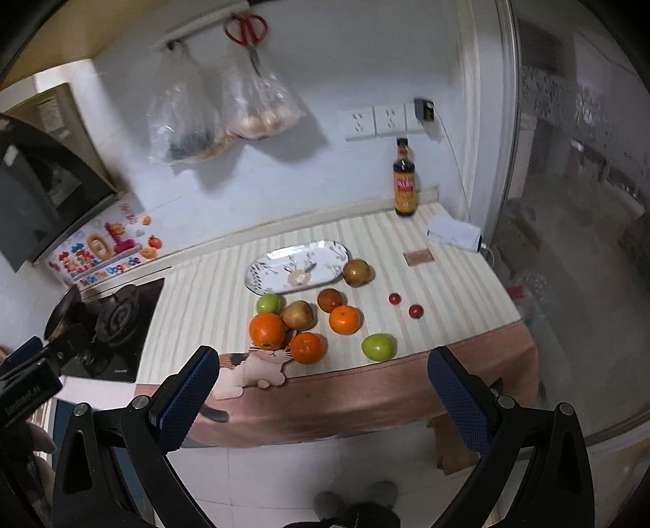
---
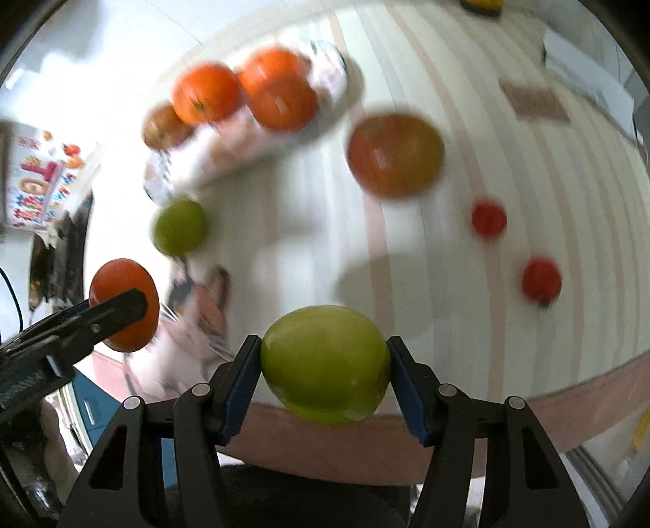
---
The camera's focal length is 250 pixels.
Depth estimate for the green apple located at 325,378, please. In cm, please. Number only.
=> 8.3
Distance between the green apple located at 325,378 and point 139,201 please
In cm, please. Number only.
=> 38.6
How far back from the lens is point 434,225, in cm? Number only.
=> 16.4
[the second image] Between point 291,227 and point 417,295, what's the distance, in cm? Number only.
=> 11.1
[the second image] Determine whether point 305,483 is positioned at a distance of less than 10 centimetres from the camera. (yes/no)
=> No.
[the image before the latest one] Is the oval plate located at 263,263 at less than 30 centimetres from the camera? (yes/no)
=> No.
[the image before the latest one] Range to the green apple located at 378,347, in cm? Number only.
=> 43.5
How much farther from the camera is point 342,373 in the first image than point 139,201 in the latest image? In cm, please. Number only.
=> 15.2
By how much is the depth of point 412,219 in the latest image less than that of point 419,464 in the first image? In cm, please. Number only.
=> 65.2
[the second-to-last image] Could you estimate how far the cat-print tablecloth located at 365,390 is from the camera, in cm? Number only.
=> 41.9
